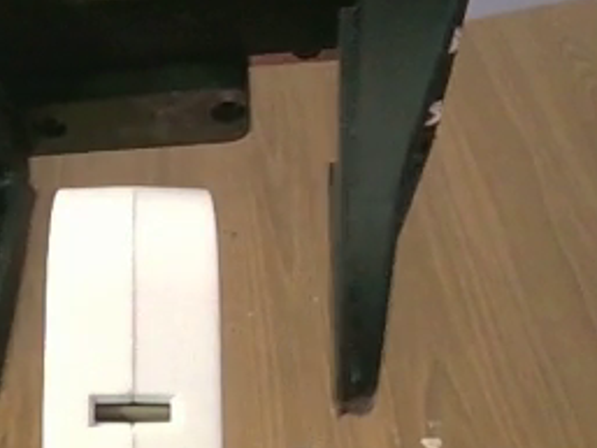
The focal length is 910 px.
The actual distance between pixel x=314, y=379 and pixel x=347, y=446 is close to 4.6 cm.
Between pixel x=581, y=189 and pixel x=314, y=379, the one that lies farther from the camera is pixel x=581, y=189.
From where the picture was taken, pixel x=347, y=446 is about 43.1 cm away.
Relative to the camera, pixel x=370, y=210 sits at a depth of 14.4 cm.
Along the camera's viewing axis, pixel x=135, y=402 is 8.2 cm out.
